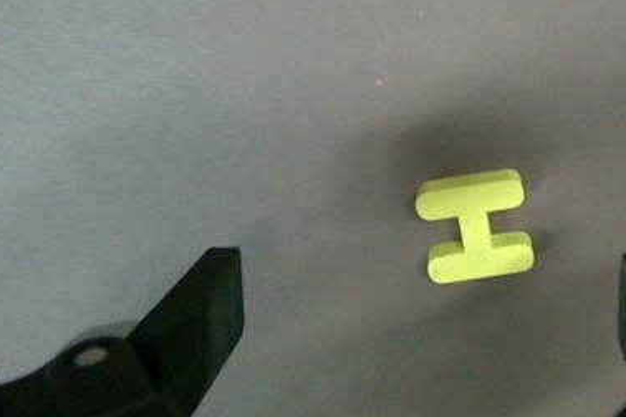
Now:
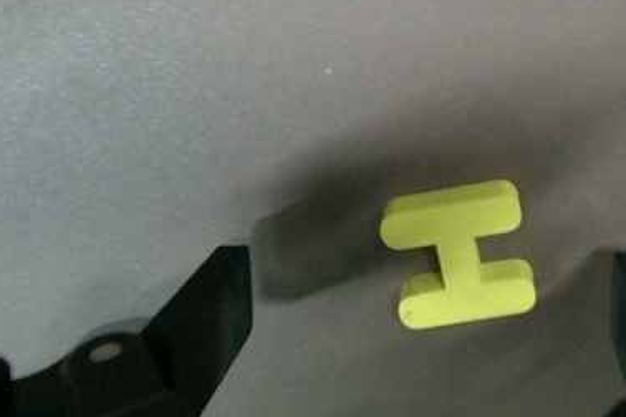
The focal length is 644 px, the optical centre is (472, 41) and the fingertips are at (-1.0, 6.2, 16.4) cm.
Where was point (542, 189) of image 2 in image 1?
[540, 176]
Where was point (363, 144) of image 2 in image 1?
[403, 139]
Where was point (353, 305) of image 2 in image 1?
[392, 261]
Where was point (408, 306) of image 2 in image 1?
[435, 265]
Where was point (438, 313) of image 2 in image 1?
[458, 271]
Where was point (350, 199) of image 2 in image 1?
[391, 180]
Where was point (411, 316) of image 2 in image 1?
[437, 273]
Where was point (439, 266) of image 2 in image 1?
[460, 233]
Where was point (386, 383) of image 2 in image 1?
[416, 326]
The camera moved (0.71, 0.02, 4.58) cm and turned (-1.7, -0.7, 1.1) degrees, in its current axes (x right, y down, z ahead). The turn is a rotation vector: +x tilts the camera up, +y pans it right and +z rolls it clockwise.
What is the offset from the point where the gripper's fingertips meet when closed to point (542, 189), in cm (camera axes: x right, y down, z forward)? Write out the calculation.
Match in image 1: (540, 176)
Lens distortion: small
With the camera's turn undone = (540, 176) rotated by (1.7, 0.7, -1.1) degrees = (550, 155)
Disparity in y = 155 - 189 = -34 px
Pixels from centre = 155 - 41 = 114 px
Depth = (focal length · move down - pixels from centre · move ahead) / disparity = (644 · 0.02 - 114 · 4.58) / (-34) = (12.88 - 522.12) / (-34) = -509.24 / (-34) = 15.0 cm
Right of the camera = (x - centre x) · depth / focal length = (542 - 472) · 15.0 / 644 = 1.6 cm
Down from the camera = (y - centre y) · depth / focal length = (189 - 41) · 15.0 / 644 = 3.4 cm
Offset = (right, down, depth) - fingertips = (1.6, 3.4, 15.0) - (-1.0, 6.2, 16.4) = (2.6, -2.8, -1.4) cm
Between the fingers? no
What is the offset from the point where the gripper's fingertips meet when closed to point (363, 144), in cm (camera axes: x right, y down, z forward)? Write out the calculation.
Match in image 1: (403, 139)
Lens distortion: small
With the camera's turn undone = (403, 139) rotated by (1.7, 0.7, -1.1) degrees = (413, 121)
Disparity in x = 413 - 363 = 50 px
Pixels from centre = 413 - 472 = -59 px
Depth = (focal length · move right - pixels from centre · move ahead) / disparity = (644 · 0.71 - (-59) · 4.58) / 50 = (457.24 - (-270.22)) / 50 = 727.46 / 50 = 14.5 cm
Right of the camera = (x - centre x) · depth / focal length = (363 - 472) · 14.5 / 644 = -2.5 cm
Down from the camera = (y - centre y) · depth / focal length = (144 - 41) · 14.5 / 644 = 2.3 cm
Offset = (right, down, depth) - fingertips = (-2.5, 2.3, 14.5) - (-1.0, 6.2, 16.4) = (-1.5, -3.9, -1.9) cm
Between the fingers? no
